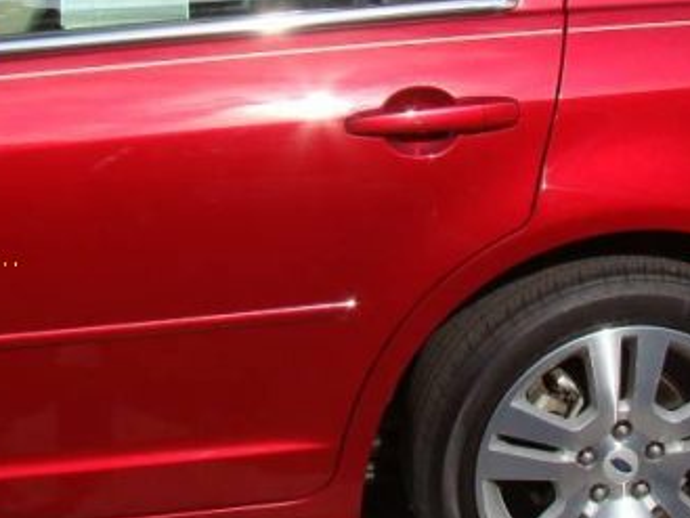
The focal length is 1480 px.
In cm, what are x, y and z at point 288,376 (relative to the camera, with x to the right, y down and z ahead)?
(-10, 21, 269)

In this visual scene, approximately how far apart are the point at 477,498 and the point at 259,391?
45 centimetres

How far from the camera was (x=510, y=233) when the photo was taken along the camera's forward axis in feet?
8.54

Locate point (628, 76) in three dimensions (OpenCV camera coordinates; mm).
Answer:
(508, -327, 2621)

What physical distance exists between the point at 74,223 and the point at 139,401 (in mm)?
351

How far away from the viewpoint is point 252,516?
2.81 m

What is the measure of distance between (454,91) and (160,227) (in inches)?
22.1

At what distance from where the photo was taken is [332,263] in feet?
8.57

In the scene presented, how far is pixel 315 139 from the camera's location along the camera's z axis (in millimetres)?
2554

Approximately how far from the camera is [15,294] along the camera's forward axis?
2570 mm

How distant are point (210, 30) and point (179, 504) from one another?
0.87 metres

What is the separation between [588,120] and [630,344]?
0.43 m

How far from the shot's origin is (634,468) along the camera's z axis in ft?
9.17

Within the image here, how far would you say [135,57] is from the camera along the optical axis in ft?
8.50

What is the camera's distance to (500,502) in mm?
2799

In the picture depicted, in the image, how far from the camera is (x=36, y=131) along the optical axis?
253cm

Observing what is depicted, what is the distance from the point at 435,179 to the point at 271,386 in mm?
481

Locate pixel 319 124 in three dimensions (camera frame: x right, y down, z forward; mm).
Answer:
(-43, -232, 2553)
